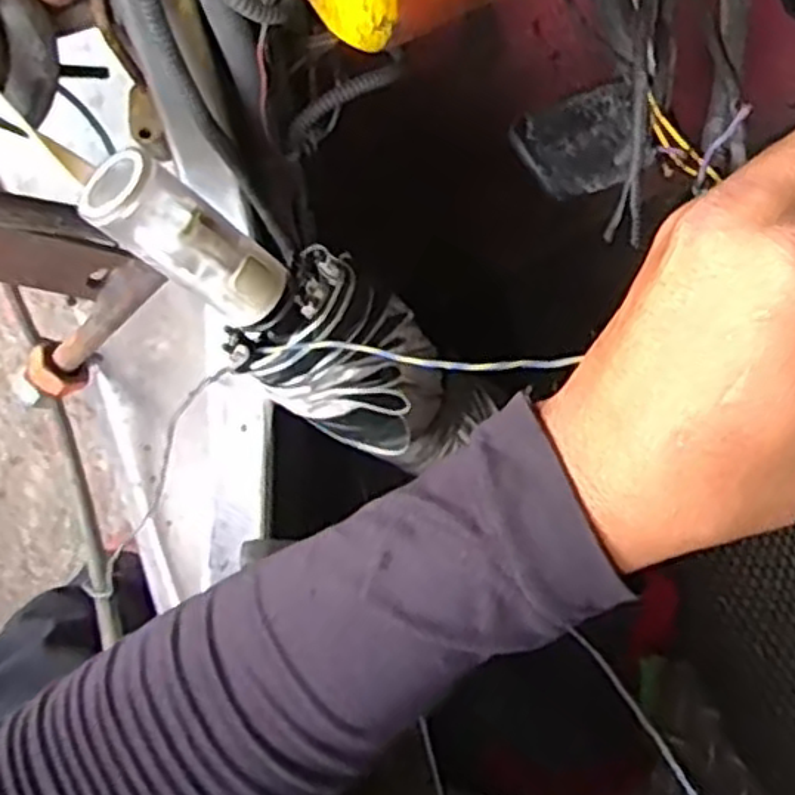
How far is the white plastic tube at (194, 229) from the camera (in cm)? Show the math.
Endpoints: (94, 170), (275, 307)
True span ~ 8.6 cm
Span in the image = sqrt((275 - 94)**2 + (307 - 170)**2) = 227 px
Focal length ~ 880 px
Distance = focal length * true span / span in the image = 880 * 8.6 / 227 = 33.3 cm
